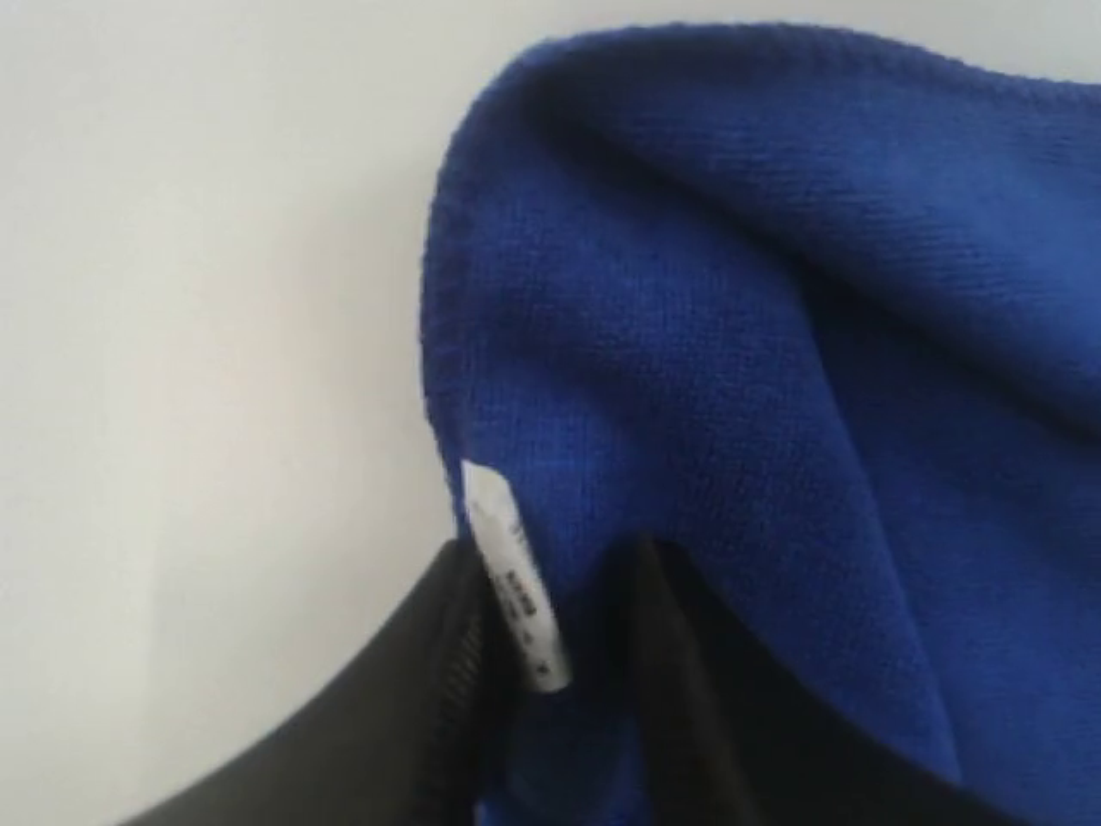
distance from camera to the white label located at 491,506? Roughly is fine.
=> About 10 centimeters.
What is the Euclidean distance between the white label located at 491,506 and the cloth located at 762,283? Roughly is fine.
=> About 5 centimeters.
